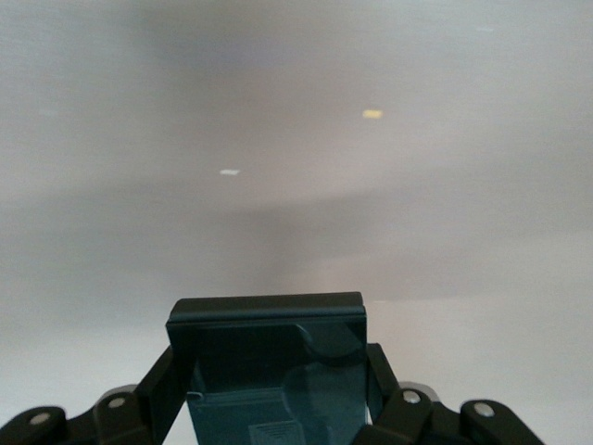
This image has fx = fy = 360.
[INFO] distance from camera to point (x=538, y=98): 17.5 cm
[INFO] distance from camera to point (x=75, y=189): 21.3 cm
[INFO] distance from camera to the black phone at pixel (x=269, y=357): 13.4 cm
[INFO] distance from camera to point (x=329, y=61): 17.0 cm
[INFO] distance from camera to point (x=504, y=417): 9.6 cm
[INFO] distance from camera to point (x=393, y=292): 24.8 cm
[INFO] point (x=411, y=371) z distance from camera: 29.3 cm
